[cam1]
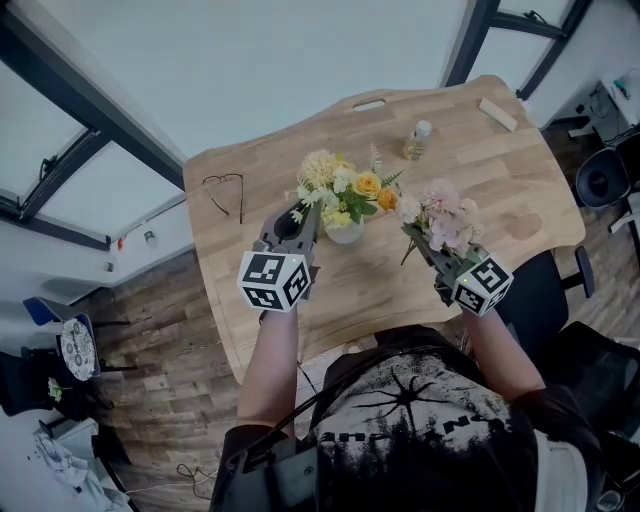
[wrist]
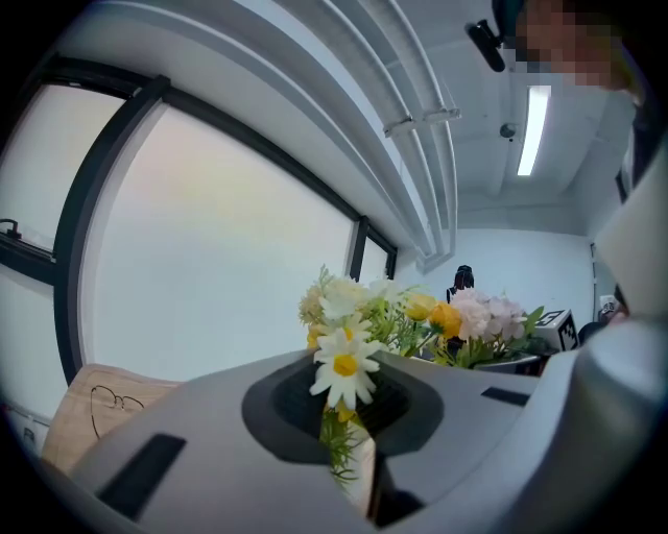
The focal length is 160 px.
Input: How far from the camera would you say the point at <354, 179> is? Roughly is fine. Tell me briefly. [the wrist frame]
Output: The point at <354, 179> appears at a camera distance of 0.84 m.
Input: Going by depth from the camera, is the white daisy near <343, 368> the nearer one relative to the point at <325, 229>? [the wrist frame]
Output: yes
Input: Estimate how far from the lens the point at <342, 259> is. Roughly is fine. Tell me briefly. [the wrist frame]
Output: The point at <342, 259> lies at roughly 1.23 m from the camera.
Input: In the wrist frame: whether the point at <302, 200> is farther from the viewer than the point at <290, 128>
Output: yes
